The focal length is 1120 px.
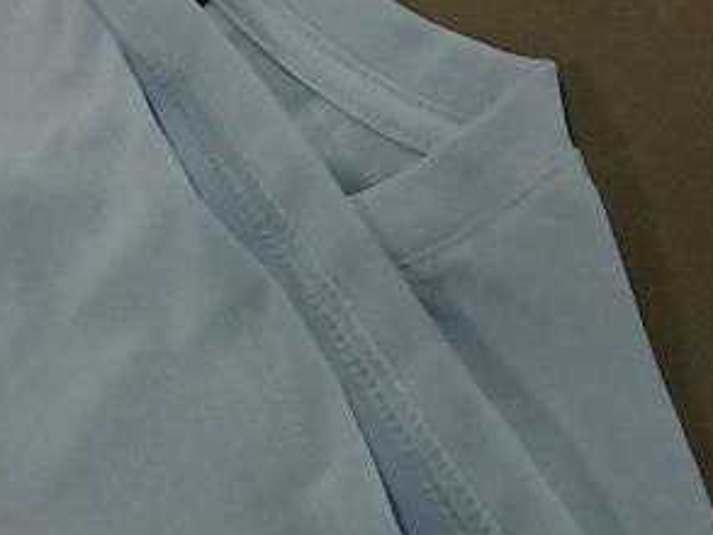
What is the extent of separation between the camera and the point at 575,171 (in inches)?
8.21

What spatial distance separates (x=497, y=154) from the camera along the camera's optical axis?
0.214 meters

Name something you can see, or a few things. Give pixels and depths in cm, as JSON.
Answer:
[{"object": "collar", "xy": [290, 49], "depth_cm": 24.3}]

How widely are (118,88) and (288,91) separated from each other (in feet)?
0.139

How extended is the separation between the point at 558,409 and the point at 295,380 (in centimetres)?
5.3

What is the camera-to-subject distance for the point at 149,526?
0.238 metres

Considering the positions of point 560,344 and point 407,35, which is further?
point 407,35

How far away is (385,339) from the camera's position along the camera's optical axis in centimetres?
21.9

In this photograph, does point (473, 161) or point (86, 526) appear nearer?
point (473, 161)

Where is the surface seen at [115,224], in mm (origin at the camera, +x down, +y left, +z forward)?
(-10, 54, 251)

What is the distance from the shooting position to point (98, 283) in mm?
252

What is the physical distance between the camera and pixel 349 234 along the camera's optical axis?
22.6cm

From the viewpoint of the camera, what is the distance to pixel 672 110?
0.207 m

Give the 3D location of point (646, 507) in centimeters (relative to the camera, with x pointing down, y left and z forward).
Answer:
(4.2, -5.0, 19.5)

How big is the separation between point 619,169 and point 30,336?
0.138m

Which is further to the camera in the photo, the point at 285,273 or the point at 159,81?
the point at 159,81

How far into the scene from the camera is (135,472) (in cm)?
24.2

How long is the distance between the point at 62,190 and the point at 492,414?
0.381ft
